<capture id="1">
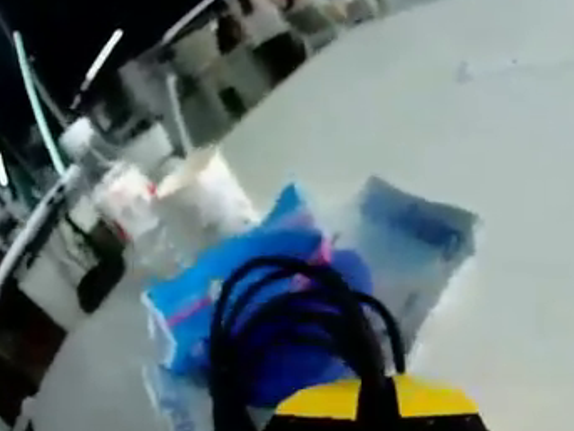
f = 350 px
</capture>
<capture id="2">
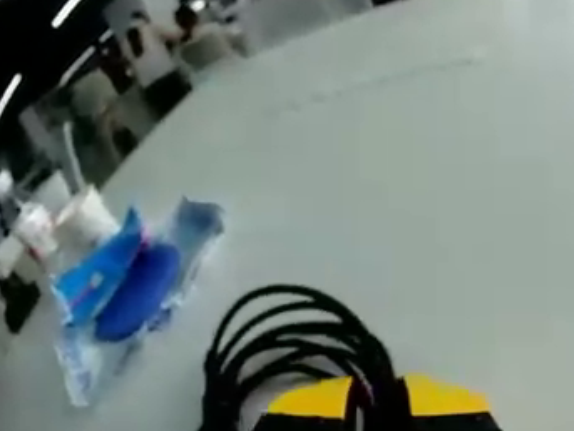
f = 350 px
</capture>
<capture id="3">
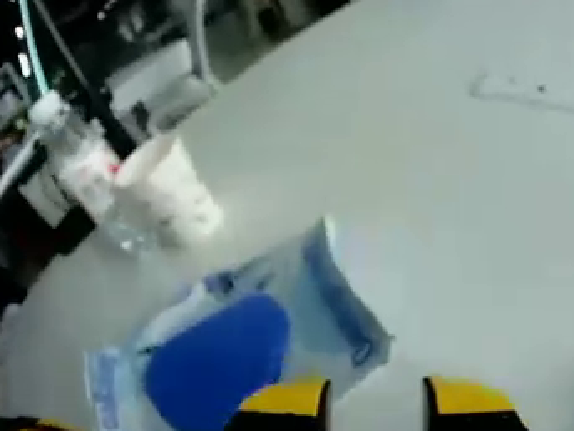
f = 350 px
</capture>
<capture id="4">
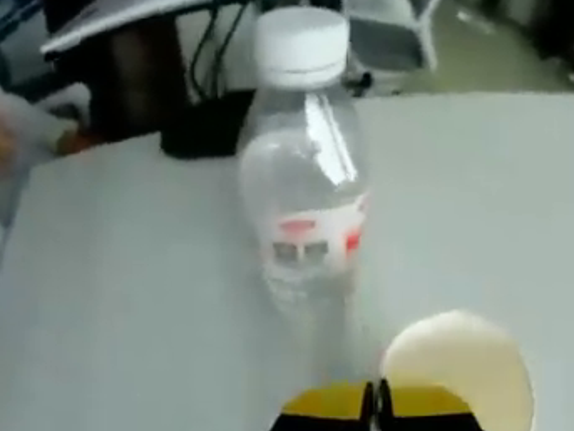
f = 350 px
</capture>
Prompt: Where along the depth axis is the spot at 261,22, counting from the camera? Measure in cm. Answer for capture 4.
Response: About 10.2 cm

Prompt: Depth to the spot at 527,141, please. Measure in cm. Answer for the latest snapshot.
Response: About 32.9 cm

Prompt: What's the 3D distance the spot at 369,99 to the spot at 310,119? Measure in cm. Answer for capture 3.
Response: About 6.4 cm

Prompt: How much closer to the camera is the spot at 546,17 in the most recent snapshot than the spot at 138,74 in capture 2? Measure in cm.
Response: 89.4 cm

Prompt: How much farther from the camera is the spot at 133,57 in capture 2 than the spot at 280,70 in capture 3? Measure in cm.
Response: 241.7 cm

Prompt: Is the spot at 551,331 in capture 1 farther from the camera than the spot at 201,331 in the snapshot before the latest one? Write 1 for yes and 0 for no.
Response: 0

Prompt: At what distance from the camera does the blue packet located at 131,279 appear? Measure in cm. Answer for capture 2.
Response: About 30.9 cm

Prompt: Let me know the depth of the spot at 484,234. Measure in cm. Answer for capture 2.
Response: About 17.7 cm

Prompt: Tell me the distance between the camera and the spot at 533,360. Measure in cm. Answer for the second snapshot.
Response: About 11.6 cm

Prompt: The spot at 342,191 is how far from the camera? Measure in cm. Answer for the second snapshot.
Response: About 27.3 cm

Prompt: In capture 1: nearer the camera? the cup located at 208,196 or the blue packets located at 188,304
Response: The blue packets

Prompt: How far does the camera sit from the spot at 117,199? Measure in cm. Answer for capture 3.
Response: About 27.6 cm

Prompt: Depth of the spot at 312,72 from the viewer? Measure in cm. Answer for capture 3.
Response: About 46.1 cm

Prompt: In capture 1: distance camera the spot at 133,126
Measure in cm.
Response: About 482.3 cm

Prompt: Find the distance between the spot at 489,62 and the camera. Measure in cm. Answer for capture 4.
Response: About 205.2 cm

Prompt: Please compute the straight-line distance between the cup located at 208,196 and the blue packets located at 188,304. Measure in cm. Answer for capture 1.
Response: About 8.4 cm

